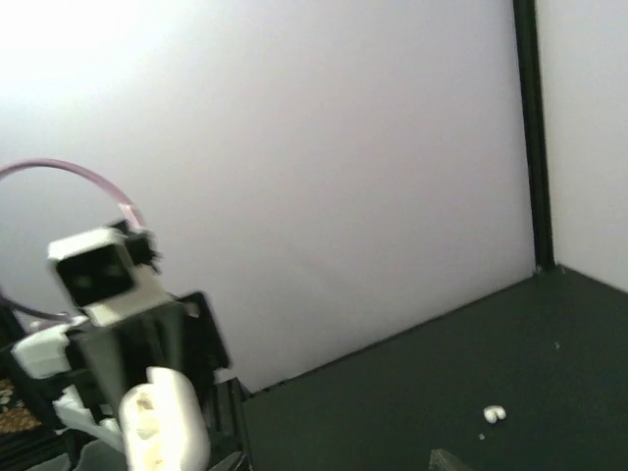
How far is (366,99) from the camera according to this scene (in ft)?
2.412

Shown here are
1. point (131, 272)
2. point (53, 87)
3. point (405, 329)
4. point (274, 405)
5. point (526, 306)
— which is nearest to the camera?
point (131, 272)

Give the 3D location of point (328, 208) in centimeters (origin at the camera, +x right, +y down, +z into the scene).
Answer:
(2.7, -4.9, 77.4)

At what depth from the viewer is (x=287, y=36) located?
677 millimetres

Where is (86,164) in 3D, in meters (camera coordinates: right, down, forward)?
(-0.347, -0.109, 0.659)

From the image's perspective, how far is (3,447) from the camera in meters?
0.842

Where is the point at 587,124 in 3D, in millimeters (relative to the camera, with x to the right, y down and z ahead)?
(484, -197, 730)

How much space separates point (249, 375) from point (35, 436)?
0.444m

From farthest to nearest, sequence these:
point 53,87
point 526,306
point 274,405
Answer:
1. point 526,306
2. point 274,405
3. point 53,87

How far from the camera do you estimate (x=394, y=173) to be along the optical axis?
2.581 feet

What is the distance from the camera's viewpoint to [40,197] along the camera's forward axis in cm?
66.0

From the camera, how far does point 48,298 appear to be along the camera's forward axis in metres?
0.706

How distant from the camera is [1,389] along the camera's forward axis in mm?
1048

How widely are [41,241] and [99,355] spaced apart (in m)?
0.516

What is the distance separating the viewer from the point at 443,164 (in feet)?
2.652

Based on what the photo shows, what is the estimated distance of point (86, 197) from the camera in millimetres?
676

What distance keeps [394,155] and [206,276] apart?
1.321 feet

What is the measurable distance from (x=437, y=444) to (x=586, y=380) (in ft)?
0.789

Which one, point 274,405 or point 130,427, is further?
point 274,405

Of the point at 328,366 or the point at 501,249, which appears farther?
the point at 501,249

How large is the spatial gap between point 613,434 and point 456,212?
0.454 meters

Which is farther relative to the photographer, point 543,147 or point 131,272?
point 543,147

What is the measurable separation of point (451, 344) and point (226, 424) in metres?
0.415
